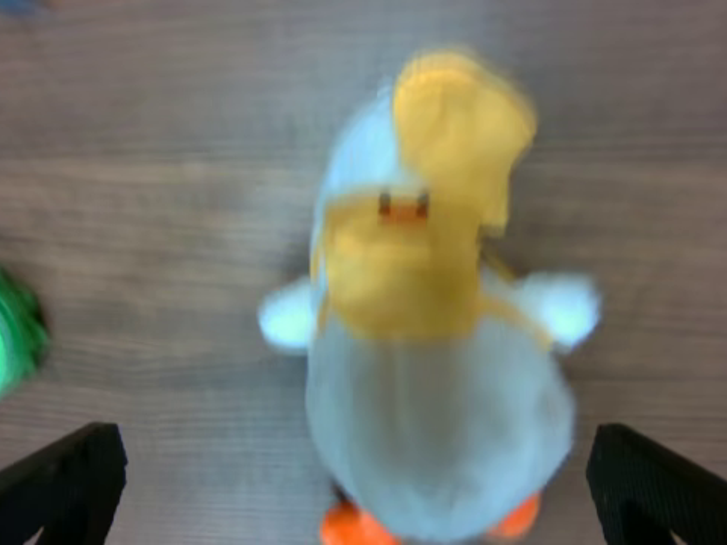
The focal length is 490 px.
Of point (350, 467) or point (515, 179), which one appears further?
point (515, 179)

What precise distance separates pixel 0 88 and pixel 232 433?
0.156 meters

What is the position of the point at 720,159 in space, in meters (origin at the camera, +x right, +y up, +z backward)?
(0.119, 0.038, -0.166)

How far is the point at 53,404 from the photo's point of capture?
0.198 metres

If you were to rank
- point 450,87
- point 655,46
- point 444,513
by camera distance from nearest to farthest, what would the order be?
point 444,513 → point 450,87 → point 655,46

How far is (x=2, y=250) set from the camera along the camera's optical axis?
186 mm

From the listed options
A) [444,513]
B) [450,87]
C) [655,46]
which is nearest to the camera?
[444,513]

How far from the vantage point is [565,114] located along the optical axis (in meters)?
0.166

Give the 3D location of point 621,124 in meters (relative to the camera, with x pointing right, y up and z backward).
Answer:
(0.086, 0.049, -0.166)

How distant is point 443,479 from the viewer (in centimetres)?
11.3

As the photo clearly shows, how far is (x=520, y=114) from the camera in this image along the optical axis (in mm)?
132

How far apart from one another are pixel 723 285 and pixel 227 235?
0.583ft

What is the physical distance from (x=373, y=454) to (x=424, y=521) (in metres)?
0.019

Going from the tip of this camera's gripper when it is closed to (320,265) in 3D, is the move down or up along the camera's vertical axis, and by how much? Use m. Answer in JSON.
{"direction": "up", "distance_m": 0.036}

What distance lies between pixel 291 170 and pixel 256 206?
1.8cm

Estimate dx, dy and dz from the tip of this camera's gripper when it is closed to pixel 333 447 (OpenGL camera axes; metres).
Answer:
(-0.005, -0.011, -0.034)

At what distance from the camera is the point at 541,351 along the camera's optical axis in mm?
131

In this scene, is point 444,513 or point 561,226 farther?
point 561,226

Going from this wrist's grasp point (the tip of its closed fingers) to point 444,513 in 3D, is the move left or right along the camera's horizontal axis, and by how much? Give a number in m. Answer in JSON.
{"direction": "right", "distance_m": 0.022}

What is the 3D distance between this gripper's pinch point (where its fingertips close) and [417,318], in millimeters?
38

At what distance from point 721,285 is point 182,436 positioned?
0.692 ft

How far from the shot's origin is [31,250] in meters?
0.185

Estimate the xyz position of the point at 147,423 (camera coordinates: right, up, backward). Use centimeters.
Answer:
(-8.9, -6.2, -19.8)

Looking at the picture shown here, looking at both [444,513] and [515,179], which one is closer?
[444,513]

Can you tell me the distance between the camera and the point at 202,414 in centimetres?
19.6

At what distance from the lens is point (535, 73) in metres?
0.164
